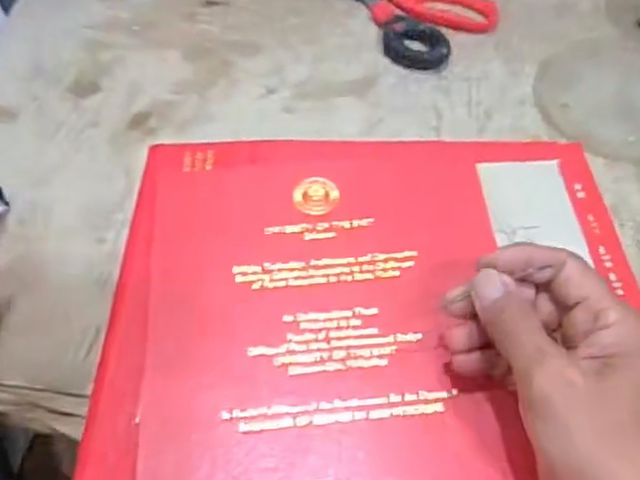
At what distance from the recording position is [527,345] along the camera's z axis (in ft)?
0.951

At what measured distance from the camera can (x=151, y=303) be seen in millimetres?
387

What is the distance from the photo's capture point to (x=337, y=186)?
1.394 ft

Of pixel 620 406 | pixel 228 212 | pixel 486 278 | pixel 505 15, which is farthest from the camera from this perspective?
pixel 505 15

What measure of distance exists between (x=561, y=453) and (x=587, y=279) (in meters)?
0.086

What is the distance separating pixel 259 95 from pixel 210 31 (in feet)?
0.291

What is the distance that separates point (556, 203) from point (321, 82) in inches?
7.87

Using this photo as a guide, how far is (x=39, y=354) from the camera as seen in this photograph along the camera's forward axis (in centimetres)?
38.5

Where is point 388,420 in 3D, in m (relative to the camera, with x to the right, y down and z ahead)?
(0.036, 0.096, 0.339)

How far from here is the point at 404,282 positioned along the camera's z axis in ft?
1.267

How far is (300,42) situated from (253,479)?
346mm

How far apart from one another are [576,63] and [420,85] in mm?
121

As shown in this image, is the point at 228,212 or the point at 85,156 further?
the point at 85,156

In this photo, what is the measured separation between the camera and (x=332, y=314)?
1.232 feet

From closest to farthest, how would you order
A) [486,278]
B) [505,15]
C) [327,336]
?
[486,278] → [327,336] → [505,15]

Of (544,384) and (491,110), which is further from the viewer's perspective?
(491,110)

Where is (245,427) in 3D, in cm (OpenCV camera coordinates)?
(-3.9, 9.9, 33.9)

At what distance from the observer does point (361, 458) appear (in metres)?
0.328

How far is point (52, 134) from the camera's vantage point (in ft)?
1.619

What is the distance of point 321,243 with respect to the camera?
0.403m

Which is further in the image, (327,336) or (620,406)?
(327,336)

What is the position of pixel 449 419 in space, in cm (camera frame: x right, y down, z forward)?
(6.9, 9.6, 34.0)

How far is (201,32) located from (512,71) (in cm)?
25.4
